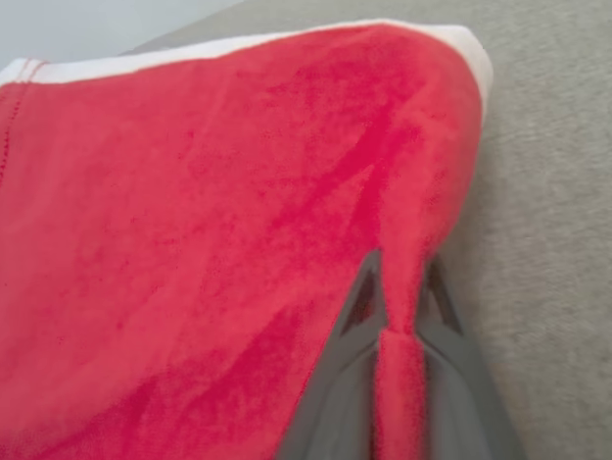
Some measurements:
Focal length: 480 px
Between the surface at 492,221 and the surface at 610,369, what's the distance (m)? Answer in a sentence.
The distance from the surface at 492,221 to the surface at 610,369 is 0.051 metres.
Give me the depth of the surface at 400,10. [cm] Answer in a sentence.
The distance from the camera to the surface at 400,10 is 22.5 centimetres.
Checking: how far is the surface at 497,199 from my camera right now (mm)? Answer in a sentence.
The range from the camera to the surface at 497,199 is 131 millimetres.
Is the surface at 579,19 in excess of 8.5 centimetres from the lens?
yep
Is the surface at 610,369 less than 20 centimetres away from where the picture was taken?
yep
